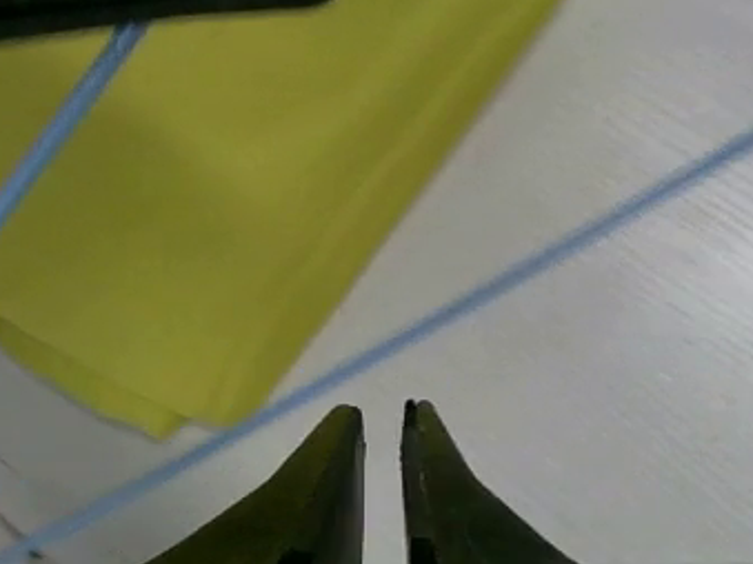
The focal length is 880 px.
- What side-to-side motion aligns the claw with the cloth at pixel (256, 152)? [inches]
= 2.1 left
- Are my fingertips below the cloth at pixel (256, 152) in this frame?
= yes
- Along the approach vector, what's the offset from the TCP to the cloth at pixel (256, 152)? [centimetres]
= 17.2
